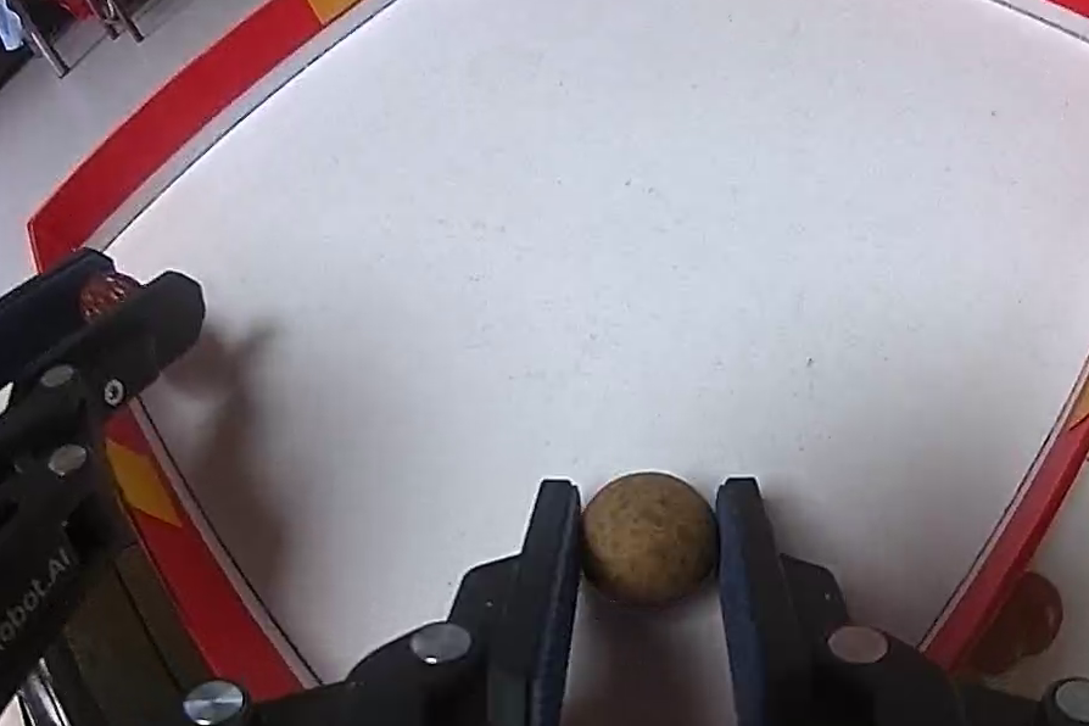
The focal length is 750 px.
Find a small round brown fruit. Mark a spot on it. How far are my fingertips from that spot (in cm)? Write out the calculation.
Where the fingertips would meet: pixel (648, 522), depth: about 12.9 cm
Small round brown fruit: pixel (647, 526), depth: about 11.1 cm
Ahead = object depth - fingertip depth = 11.1 - 12.9 = -1.8 cm
Right of the fingertips: about 0.0 cm
Down from the fingertips: about -0.5 cm
Distance = sqrt(ahead^2 + right^2 + down^2) = sqrt((-1.8)^2 + 0.0^2 + (-0.5)^2) = 1.9 cm
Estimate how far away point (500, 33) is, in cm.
22.2
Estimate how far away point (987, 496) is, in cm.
12.1
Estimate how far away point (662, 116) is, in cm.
18.6
